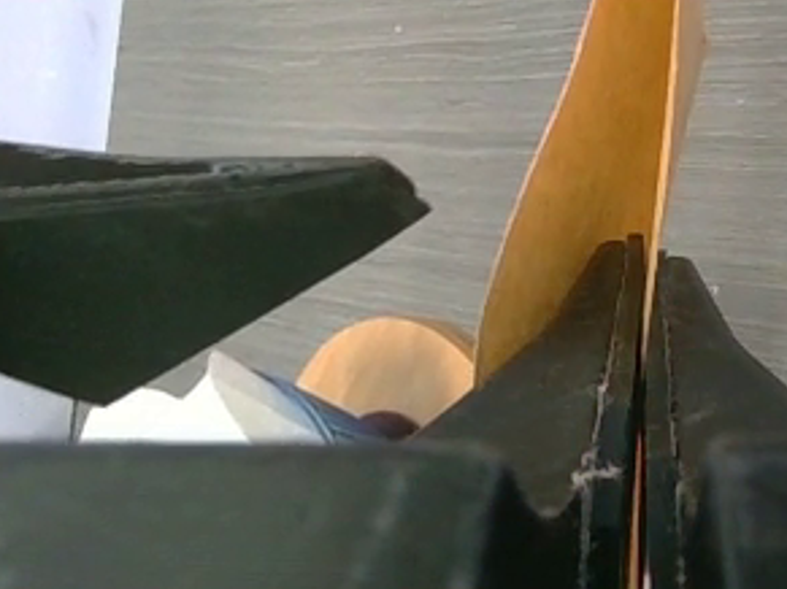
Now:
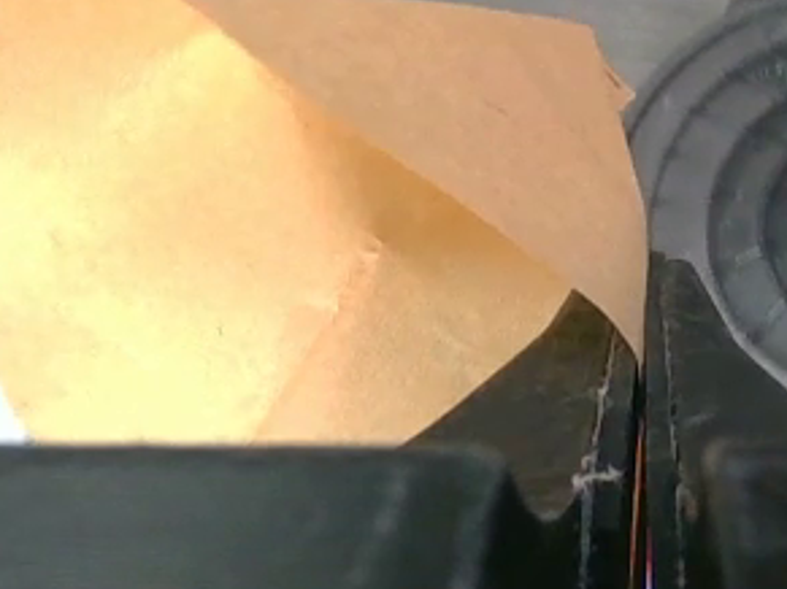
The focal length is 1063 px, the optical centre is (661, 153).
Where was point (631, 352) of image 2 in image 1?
on the gripper
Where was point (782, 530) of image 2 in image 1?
on the gripper
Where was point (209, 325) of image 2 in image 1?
hidden
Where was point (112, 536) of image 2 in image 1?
on the gripper
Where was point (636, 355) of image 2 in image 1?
on the gripper
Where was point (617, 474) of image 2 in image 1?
on the gripper
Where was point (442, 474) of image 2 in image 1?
on the gripper
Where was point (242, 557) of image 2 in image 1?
on the gripper
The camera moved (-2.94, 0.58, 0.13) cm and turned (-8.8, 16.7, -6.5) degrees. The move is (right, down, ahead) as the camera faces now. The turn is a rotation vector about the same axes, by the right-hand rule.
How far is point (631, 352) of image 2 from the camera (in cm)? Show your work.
In image 1: it moves with the camera, so can't triangulate
Depth by eye ≈ 10.4 cm
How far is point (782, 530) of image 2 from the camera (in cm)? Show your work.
In image 1: it moves with the camera, so can't triangulate
Depth by eye ≈ 3.3 cm
